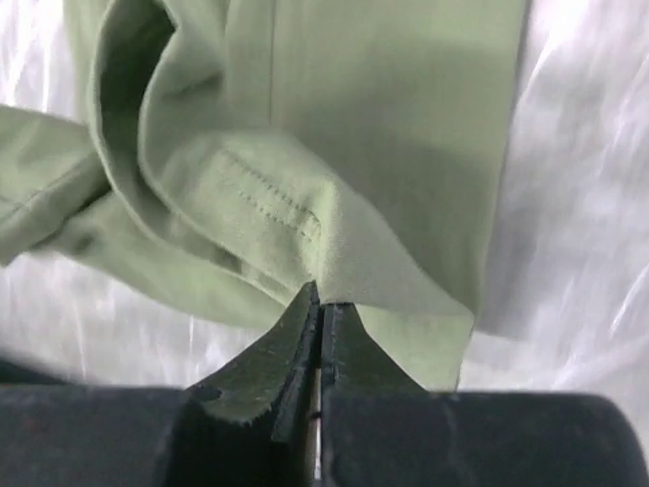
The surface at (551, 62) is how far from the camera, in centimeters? 20.0cm
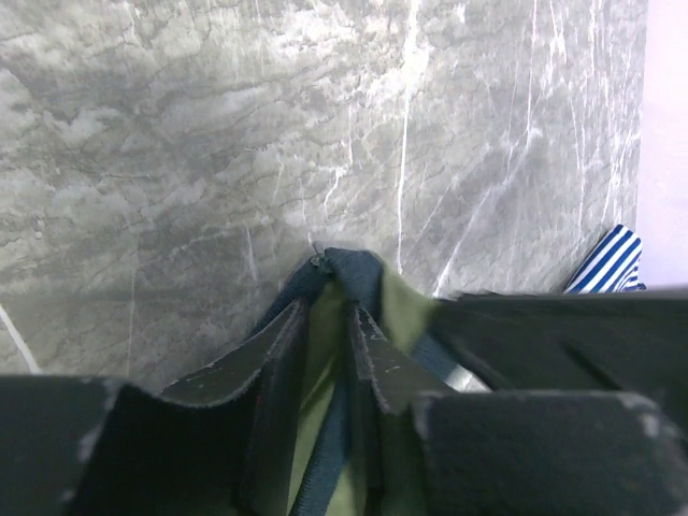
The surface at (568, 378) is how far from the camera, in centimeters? 10.6cm
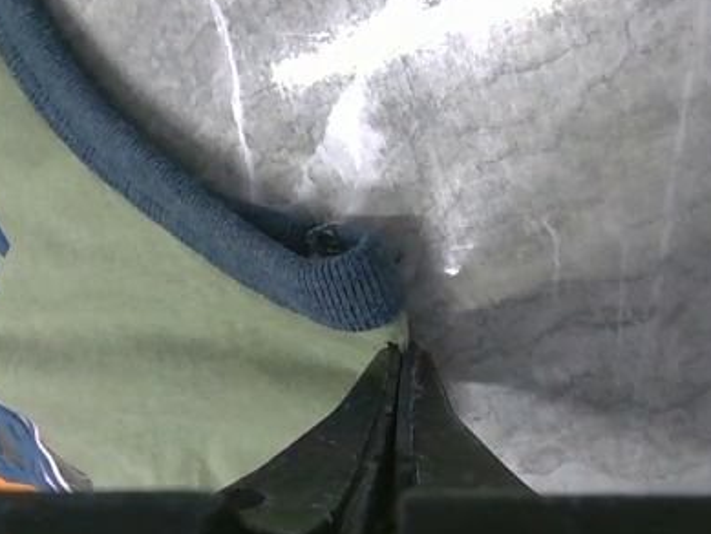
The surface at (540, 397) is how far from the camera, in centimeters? 14.2cm
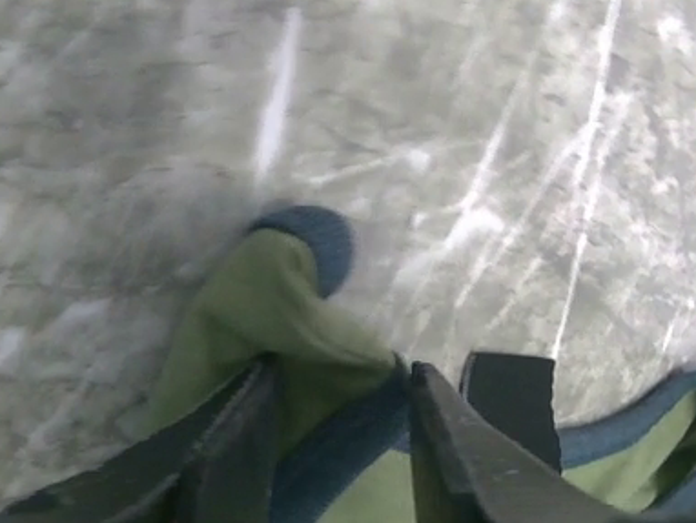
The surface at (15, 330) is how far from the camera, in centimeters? 12.5cm
